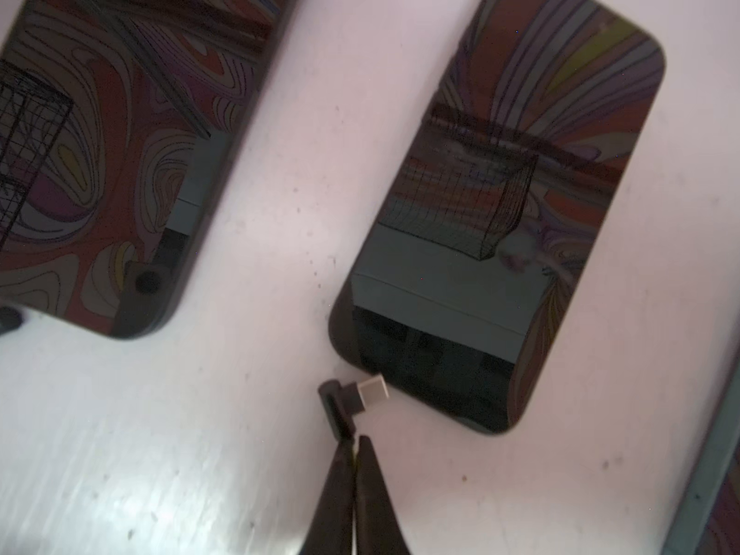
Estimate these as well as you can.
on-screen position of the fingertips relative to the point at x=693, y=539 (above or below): above
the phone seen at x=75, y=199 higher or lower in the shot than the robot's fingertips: higher
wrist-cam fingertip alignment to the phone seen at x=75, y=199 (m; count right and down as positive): (-0.085, -0.066)
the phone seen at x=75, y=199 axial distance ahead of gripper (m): 0.030
